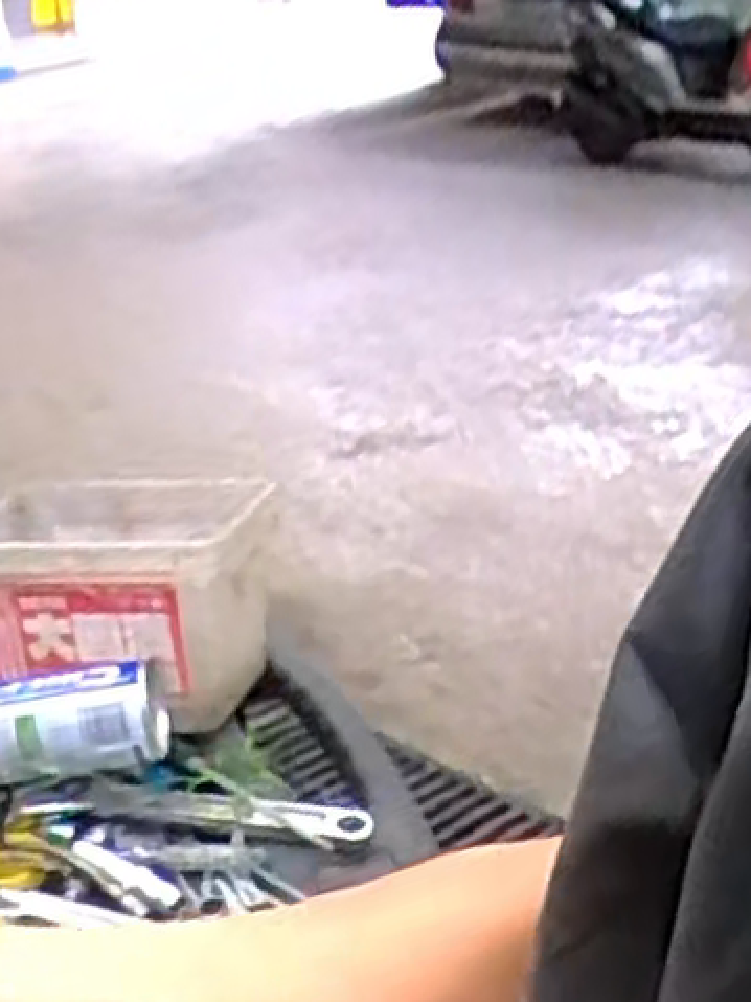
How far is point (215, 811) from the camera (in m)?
0.90
